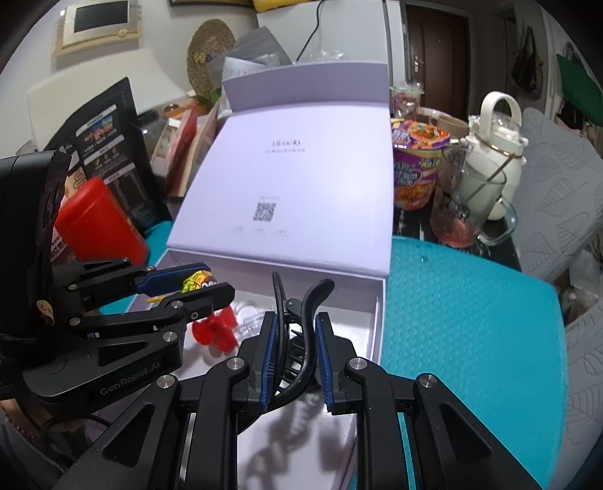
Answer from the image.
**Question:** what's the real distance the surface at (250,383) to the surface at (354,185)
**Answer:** About 173 mm.

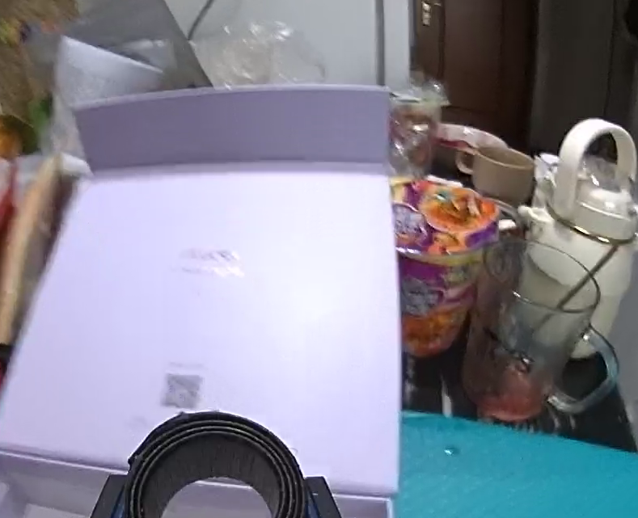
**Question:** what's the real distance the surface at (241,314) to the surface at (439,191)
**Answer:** About 230 mm.

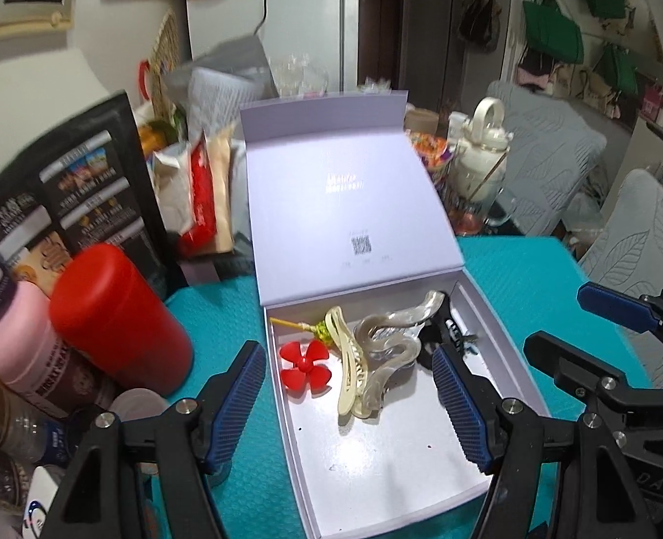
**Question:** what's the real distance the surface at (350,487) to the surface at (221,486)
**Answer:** About 118 mm.

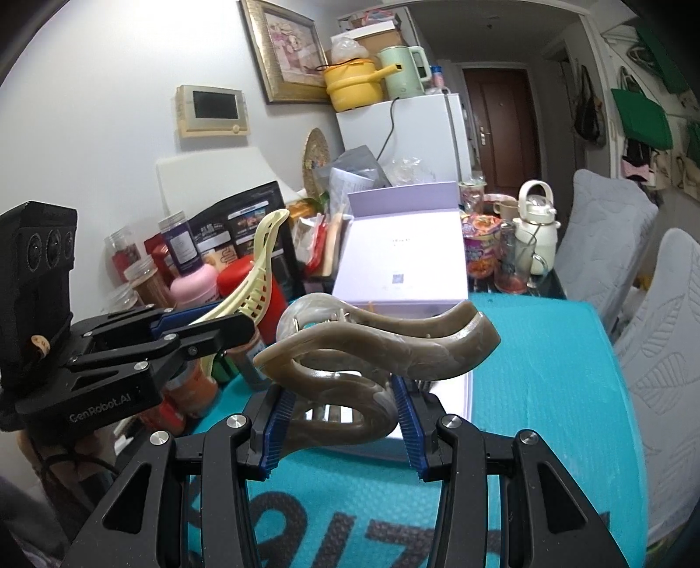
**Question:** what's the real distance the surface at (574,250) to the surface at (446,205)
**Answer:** About 529 mm.

